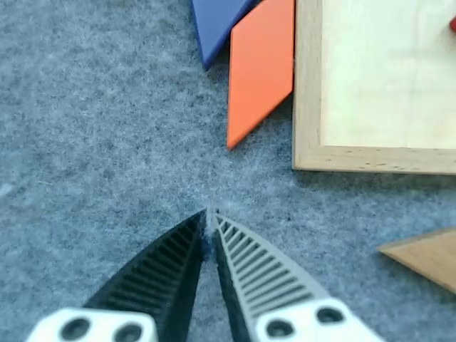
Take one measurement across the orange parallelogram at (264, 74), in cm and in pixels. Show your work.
True size ≈ 2.4 cm
Endpoints: (229, 73), (292, 75)
Size in the image = √((292 − 229)² + (75 − 73)²) = 63 px
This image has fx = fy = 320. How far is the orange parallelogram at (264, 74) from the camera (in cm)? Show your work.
Distance = focal length × true size ÷ size in the image = 320 × 2.4 ÷ 63 = 12.2 cm
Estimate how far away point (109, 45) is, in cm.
13.7
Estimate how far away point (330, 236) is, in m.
0.13
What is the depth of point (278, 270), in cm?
8.6
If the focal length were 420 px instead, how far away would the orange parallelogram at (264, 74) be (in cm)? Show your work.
Distance = focal length × true size ÷ size in the image = 420 × 2.4 ÷ 63 = 16.0 cm
